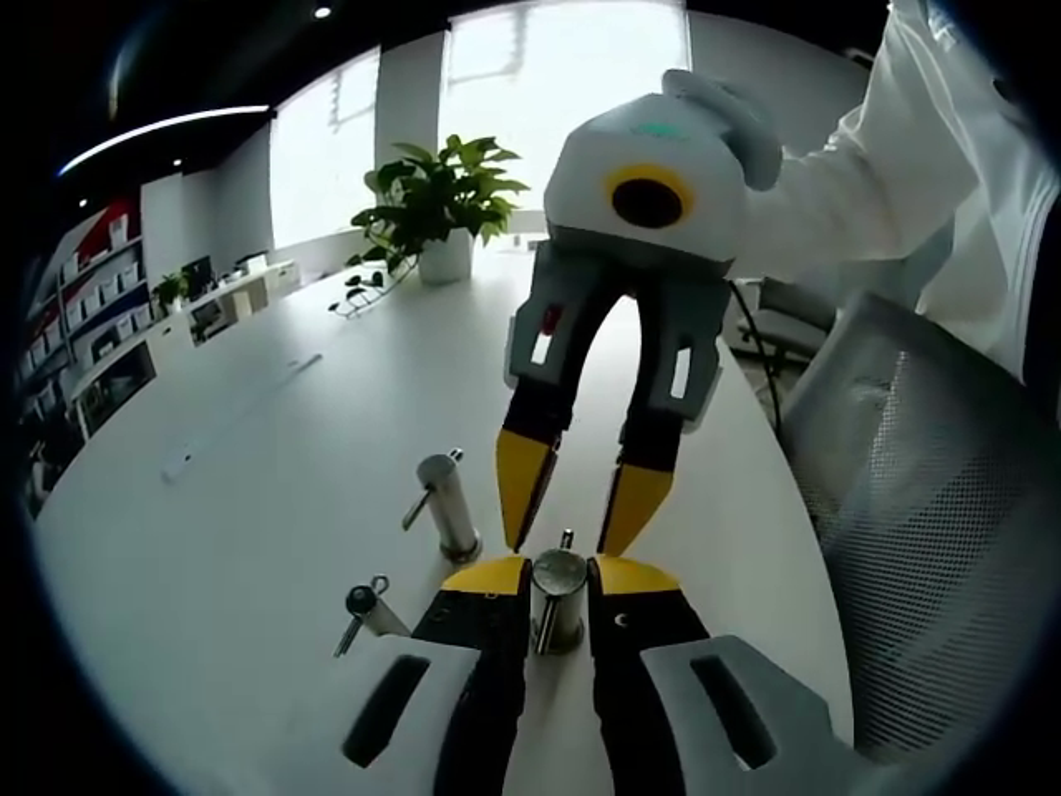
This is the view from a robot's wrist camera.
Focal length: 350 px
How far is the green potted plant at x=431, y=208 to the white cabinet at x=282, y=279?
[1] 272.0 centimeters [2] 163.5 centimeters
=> 1
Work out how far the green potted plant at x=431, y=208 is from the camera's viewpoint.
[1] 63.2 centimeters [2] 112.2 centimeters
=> 1
